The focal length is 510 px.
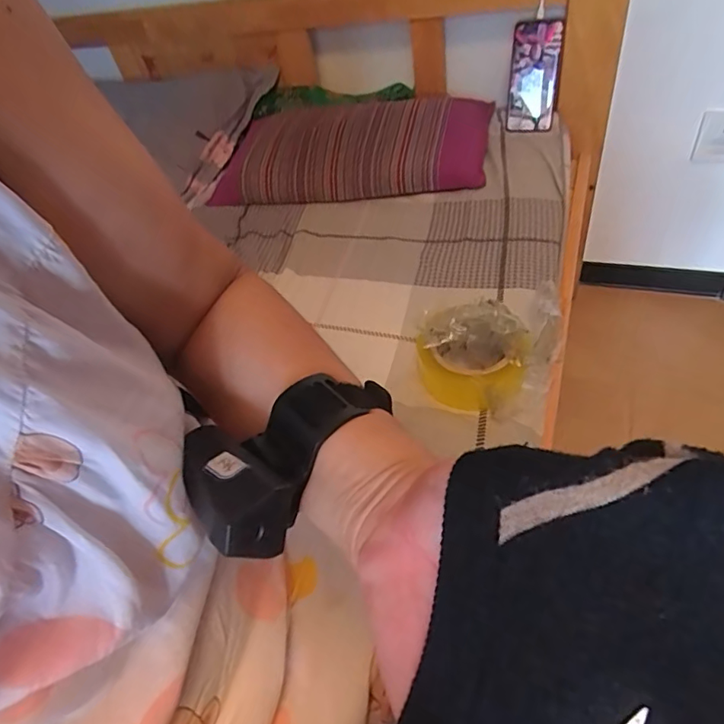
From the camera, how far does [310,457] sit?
0.23m

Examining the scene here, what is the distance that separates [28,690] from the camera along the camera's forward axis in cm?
18.7

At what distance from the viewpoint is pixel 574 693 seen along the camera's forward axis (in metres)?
0.13

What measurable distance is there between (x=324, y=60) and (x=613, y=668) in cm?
118.4

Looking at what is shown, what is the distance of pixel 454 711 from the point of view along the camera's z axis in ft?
0.47

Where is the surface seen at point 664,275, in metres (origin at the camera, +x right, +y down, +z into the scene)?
(0.665, -0.191, 1.122)

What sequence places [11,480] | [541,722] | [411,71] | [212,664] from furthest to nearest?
[411,71] → [212,664] → [11,480] → [541,722]

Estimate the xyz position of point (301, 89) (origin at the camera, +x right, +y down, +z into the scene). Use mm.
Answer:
(-130, -584, 1099)

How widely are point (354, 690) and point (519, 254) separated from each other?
562 mm

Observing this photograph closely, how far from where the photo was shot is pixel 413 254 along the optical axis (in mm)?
733

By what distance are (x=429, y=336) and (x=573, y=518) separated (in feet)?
1.21

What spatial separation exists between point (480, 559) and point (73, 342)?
6.33 inches

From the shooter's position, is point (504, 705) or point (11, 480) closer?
point (504, 705)

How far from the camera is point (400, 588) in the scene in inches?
6.76

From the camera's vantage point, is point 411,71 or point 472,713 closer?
point 472,713

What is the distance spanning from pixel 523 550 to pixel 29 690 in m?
0.18

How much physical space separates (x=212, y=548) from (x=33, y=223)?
173 mm

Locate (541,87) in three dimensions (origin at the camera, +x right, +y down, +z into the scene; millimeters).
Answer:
(302, -461, 860)

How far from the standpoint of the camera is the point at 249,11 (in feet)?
3.52

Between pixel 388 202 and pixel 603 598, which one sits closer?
pixel 603 598

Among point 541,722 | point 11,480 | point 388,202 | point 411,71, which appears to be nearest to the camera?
point 541,722

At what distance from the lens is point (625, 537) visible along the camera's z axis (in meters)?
0.14

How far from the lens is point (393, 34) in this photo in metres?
0.95
